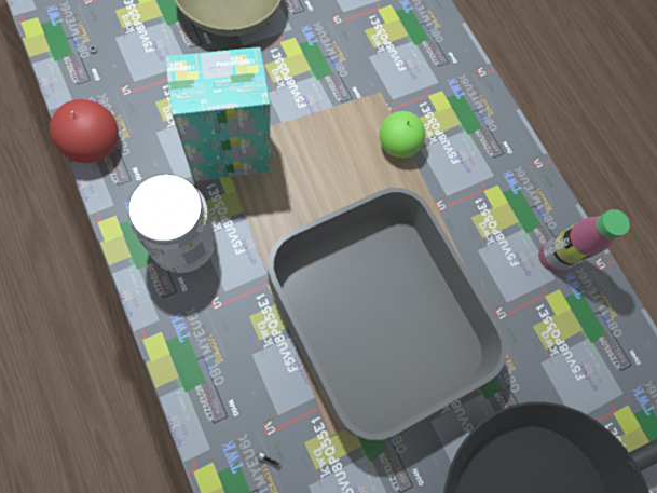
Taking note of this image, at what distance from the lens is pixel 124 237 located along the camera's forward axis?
2.232 feet

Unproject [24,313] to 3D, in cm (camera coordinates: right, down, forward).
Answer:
(-75.9, 16.7, 135.8)

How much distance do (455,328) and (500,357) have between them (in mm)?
78

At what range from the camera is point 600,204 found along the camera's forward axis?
161.6 cm

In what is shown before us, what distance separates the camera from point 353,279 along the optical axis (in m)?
0.689

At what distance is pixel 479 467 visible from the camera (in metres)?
0.641

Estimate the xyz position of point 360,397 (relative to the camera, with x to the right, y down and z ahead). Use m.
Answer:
(0.038, 0.178, 0.648)

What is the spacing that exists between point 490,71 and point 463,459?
54.0 cm

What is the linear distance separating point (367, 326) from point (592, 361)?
0.291 m

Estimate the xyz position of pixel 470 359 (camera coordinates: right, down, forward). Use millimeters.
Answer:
(175, 139, 675)

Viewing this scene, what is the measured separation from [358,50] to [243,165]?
0.262 meters

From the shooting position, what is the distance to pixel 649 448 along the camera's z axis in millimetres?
626

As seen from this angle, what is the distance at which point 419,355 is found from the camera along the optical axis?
0.670 metres

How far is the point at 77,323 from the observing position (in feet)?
4.476

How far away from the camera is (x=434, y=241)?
67.9 centimetres

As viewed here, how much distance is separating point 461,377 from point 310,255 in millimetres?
238

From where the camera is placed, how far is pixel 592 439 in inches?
25.29
